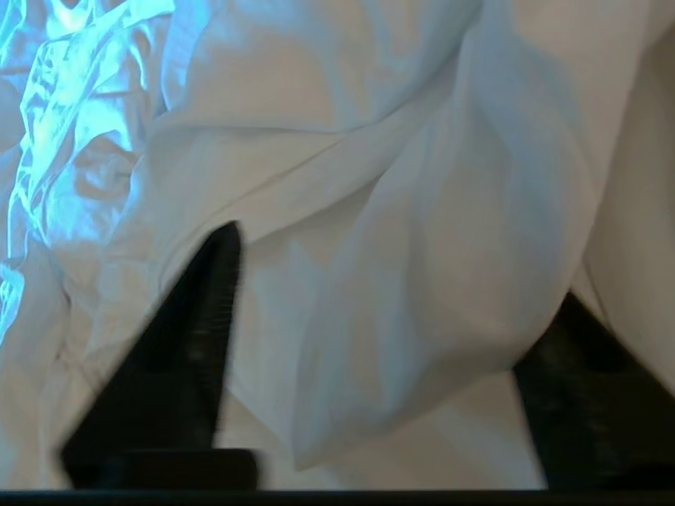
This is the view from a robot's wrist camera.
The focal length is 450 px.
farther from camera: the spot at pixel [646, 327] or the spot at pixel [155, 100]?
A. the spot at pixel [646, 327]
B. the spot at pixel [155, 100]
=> B
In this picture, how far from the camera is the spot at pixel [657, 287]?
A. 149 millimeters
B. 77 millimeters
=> A
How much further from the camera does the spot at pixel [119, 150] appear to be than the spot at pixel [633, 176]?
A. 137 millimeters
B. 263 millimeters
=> A
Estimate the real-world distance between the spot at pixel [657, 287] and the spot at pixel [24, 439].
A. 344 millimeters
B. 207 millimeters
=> A
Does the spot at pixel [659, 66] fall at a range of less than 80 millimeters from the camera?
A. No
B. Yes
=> A
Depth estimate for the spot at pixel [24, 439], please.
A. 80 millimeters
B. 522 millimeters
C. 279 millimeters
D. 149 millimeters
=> C
